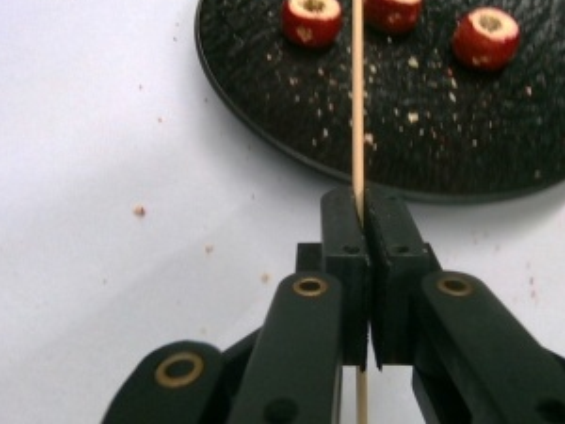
The black slate plate @ (479, 136) — depth?
I'd say 0.182 m.
I need the width of the red fruit @ (486, 32).
I'd put it at 0.031 m.
What is the direct line distance between the red fruit @ (486, 32) and the black slate plate @ (479, 136)?
I get 0.054 m.
